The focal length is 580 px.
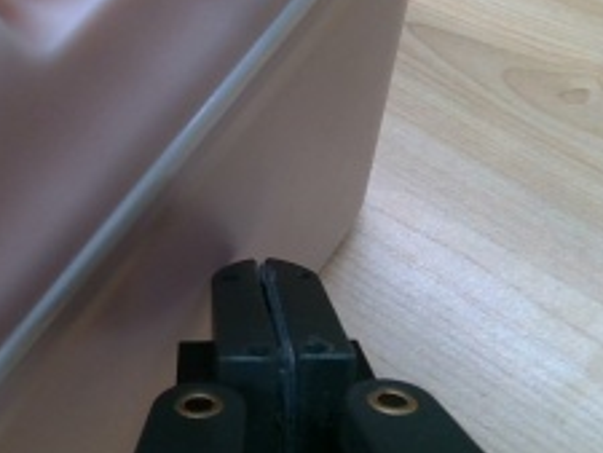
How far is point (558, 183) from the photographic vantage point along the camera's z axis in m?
0.200

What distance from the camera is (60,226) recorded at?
76 millimetres

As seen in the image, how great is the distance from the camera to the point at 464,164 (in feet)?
0.668

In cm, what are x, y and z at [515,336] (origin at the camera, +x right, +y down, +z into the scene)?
(6.2, 3.3, 18.0)

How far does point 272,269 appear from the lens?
10.0cm

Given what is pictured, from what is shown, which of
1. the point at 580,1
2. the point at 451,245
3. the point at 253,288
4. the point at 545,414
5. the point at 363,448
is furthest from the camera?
the point at 580,1

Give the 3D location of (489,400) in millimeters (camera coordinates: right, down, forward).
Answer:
(53, 50, 172)

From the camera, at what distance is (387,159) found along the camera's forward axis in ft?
0.673

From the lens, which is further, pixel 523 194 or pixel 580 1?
pixel 580 1

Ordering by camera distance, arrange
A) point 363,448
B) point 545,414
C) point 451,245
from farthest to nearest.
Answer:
point 451,245
point 545,414
point 363,448

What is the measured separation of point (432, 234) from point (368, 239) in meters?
0.020

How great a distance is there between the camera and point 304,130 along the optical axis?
0.329 ft

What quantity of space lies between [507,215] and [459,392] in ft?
0.194

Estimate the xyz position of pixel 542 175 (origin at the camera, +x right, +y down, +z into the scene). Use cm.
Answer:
(7.6, -1.6, 20.1)

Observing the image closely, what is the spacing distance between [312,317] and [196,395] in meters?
0.023

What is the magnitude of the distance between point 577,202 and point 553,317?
0.129 feet

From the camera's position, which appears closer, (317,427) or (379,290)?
(317,427)

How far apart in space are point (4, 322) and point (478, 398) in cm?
14.5

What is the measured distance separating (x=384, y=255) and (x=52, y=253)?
5.38 inches

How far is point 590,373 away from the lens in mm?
175

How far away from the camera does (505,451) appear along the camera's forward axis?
166 millimetres

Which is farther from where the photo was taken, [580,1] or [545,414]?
[580,1]

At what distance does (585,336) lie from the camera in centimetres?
17.9
